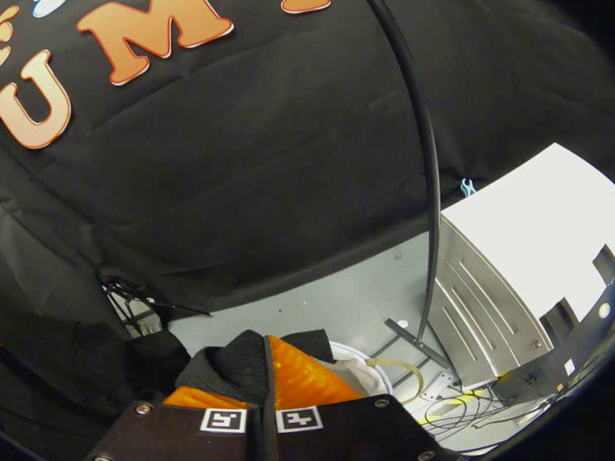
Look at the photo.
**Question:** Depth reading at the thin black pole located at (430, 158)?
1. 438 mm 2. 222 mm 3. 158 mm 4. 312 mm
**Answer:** 4

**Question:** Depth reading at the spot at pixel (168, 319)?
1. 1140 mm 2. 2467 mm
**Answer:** 1

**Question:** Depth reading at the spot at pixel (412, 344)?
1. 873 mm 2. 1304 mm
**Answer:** 1

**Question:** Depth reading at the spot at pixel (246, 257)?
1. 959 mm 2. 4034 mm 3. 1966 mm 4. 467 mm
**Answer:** 1

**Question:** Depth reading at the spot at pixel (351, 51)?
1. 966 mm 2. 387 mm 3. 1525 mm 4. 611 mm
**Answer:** 4

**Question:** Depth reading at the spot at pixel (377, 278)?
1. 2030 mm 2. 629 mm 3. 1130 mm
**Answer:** 3

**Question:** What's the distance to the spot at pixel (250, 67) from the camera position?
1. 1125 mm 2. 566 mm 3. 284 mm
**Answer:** 2

